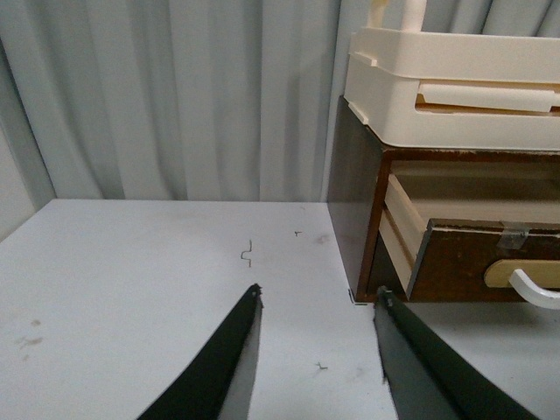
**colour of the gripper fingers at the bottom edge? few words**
Black or very dark grey

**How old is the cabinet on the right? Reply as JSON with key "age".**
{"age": "can't tell from the photo"}

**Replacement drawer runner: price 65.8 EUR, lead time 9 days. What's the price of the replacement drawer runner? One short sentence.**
The replacement drawer runner costs 65.8 EUR.

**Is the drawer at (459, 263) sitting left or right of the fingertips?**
Right.

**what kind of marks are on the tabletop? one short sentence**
It has a few small dark squiggly marks and some faint brownish smudges.

